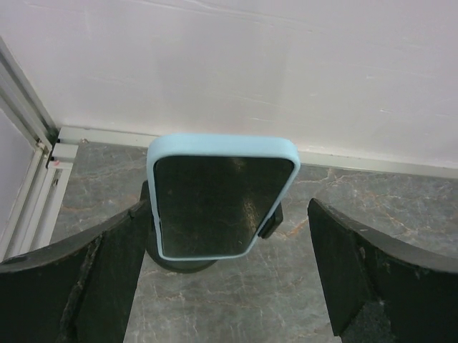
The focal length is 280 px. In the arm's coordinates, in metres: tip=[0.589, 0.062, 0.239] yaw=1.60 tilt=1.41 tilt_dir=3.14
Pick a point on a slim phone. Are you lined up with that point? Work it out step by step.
Slim phone: pixel (217, 196)
Going straight down, the gripper lands at: (217, 240)
Error right in the picture ≈ -0.007 m
Error up in the picture ≈ 0.006 m
Picture right, in the arm's axes = (cos(yaw), sin(yaw)) = (cos(1.60), sin(1.60)) = (-0.029, 1.000)
Picture up, in the arm's axes = (-sin(yaw), cos(yaw)) = (-1.000, -0.029)
Move = error right * picture right + error up * picture up = -0.007 * (-0.029, 1.000) + 0.006 * (-1.000, -0.029) = (-0.006, -0.007) m
Goal = tip + move = (0.589, 0.062) + (-0.006, -0.007) = (0.583, 0.055) m
Distance to move = sqrt((-0.006)^2 + (-0.007)^2) = 0.009 m
Lined up (within 0.02 m)? 0.009 < 0.02, so yes
